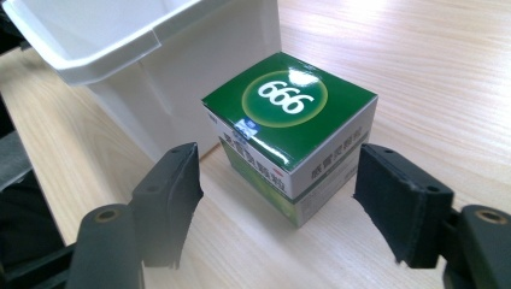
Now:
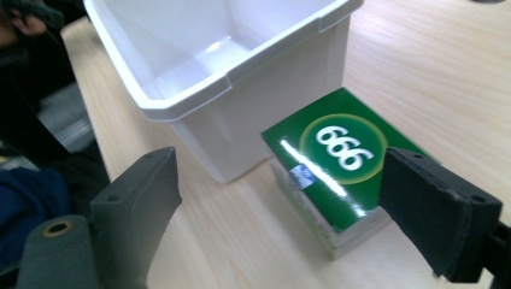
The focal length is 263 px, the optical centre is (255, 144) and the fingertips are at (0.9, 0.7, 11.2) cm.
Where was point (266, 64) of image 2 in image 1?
[196, 23]
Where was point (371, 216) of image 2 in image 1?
[322, 149]
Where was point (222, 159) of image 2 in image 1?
[165, 138]
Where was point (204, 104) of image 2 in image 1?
[132, 62]
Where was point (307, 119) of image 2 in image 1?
[247, 80]
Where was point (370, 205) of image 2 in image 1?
[318, 140]
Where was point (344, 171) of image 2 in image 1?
[288, 115]
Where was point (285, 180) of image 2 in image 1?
[233, 145]
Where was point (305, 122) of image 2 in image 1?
[245, 83]
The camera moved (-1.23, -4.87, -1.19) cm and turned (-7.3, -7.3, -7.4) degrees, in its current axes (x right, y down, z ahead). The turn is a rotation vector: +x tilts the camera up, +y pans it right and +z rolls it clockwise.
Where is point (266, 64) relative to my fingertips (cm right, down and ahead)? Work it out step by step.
In image 1: (196, 23)
Lens distortion: small
Without the rotation = (196, 23) rotated by (7.3, 7.3, 7.4) degrees = (246, -23)
Parallax in y = -23 − 64 = -87 px
Pixels from centre = -23 − 144 = -167 px
Depth = (focal length × move down − pixels from centre × move ahead) / parallax = (263 × (-4.87) − (-167) × (-1.19)) / (-87) = (-1280.81 − 198.73) / (-87) = -1479.54 / (-87) = 17.0 cm
Right of the camera = (x − centre x) × depth / focal length = (266 − 255) × 17.0 / 263 = 0.7 cm
Down from the camera = (y − centre y) × depth / focal length = (64 − 144) × 17.0 / 263 = -5.2 cm
Offset = (right, down, depth) − fingertips = (0.7, -5.2, 17.0) − (0.9, 0.7, 11.2) = (-0.2, -5.9, 5.8) cm
Between the fingers? no
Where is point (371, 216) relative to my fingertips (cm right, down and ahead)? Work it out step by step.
In image 1: (322, 149)
Lens distortion: small
Without the rotation = (322, 149) rotated by (7.3, 7.3, 7.4) degrees = (360, 126)
Parallax in y = 126 − 216 = -90 px
Pixels from centre = 126 − 144 = -18 px
Depth = (focal length × move down − pixels from centre × move ahead) / parallax = (263 × (-4.87) − (-18) × (-1.19)) / (-90) = (-1280.81 − 21.42) / (-90) = -1302.23 / (-90) = 14.5 cm
Right of the camera = (x − centre x) × depth / focal length = (371 − 255) × 14.5 / 263 = 6.4 cm
Down from the camera = (y − centre y) × depth / focal length = (216 − 144) × 14.5 / 263 = 4.0 cm
Offset = (right, down, depth) − fingertips = (6.4, 4.0, 14.5) − (0.9, 0.7, 11.2) = (5.5, 3.3, 3.3) cm
Between the fingers? no
